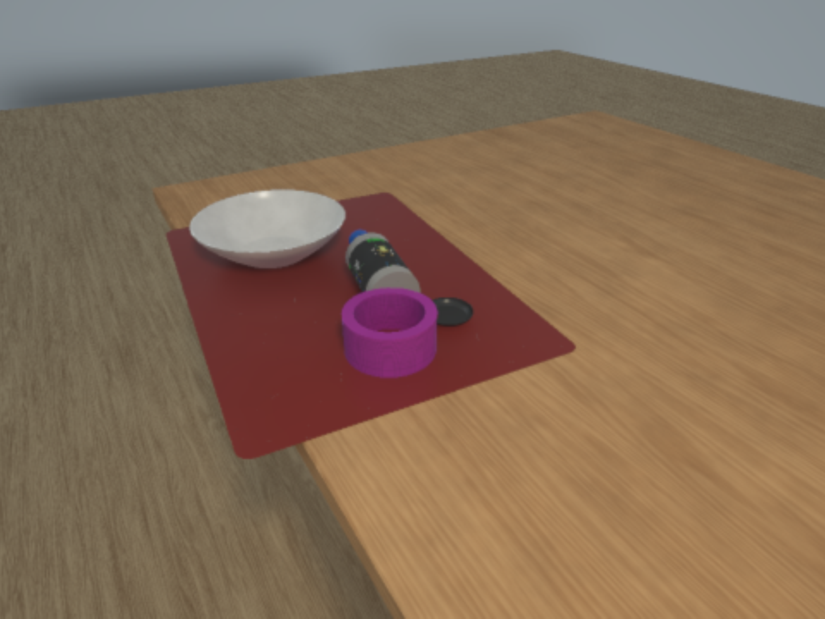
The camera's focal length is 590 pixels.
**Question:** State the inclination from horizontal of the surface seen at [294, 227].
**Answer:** 35 deg

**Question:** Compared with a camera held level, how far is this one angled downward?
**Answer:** 33 deg

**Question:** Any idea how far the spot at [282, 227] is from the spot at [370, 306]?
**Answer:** 29.8 centimetres

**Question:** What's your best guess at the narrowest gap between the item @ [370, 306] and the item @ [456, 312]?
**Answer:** 1.1 centimetres

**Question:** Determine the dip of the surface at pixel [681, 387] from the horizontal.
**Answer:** 0 deg

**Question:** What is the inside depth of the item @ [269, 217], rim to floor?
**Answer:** 5.1 centimetres

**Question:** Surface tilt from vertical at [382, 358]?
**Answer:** 0 deg

